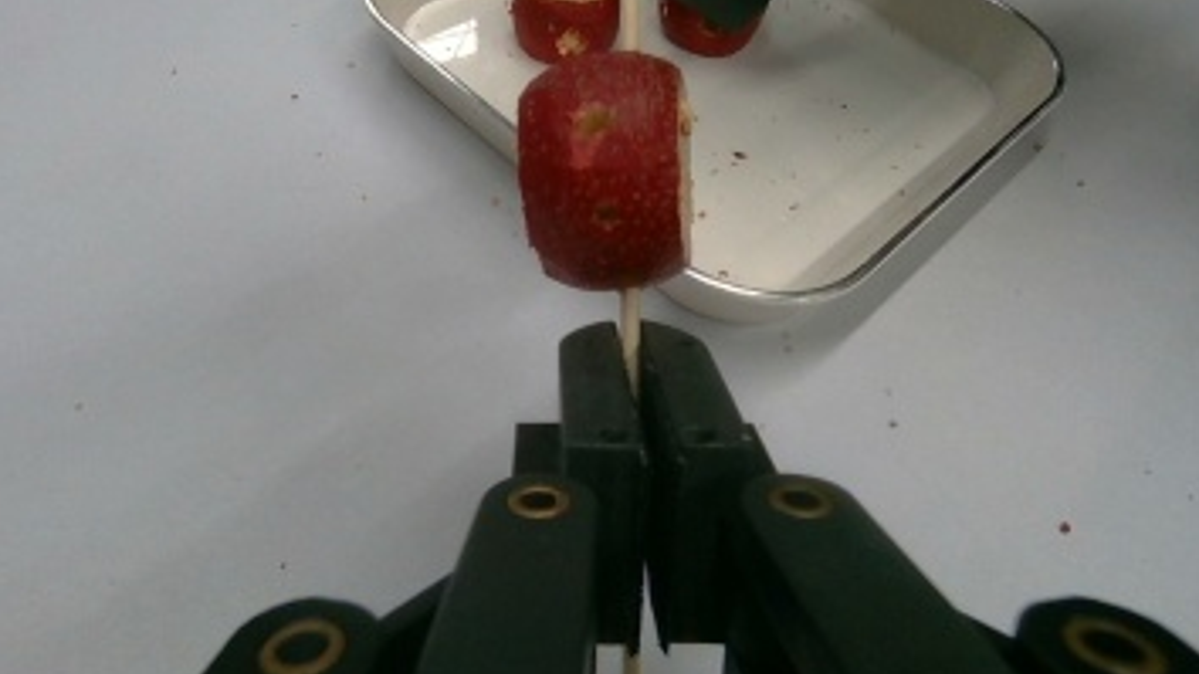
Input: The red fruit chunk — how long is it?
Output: ~0.025 metres
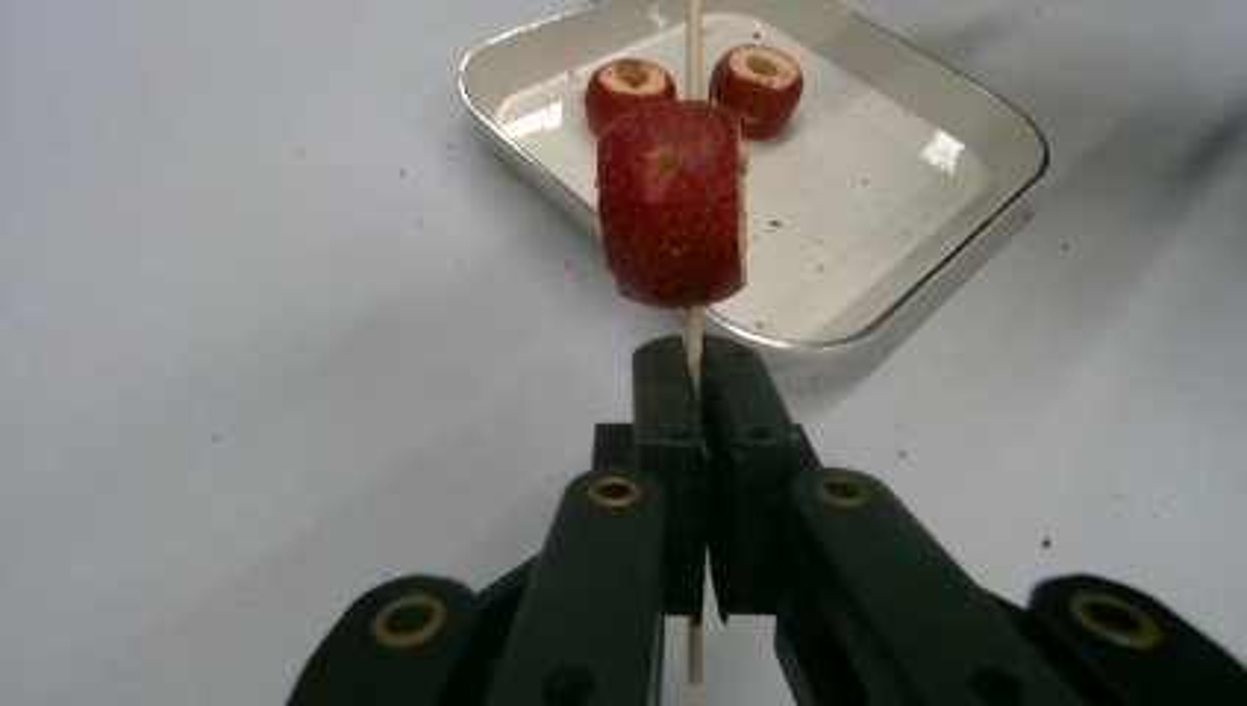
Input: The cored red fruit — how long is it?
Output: ~0.025 metres
